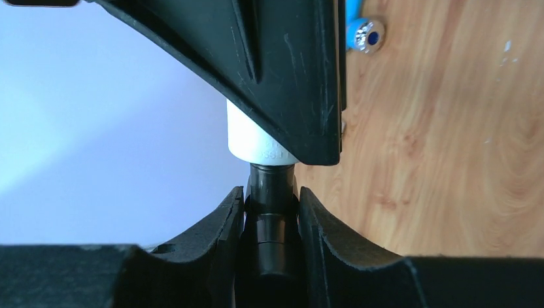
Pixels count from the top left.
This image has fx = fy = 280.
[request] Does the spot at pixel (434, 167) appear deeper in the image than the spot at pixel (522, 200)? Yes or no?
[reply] Yes
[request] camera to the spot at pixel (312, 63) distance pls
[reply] 7.9 cm from the camera.
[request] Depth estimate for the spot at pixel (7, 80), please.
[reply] Close to 51.3 cm.
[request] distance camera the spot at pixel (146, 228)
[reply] 73.6 cm or so.
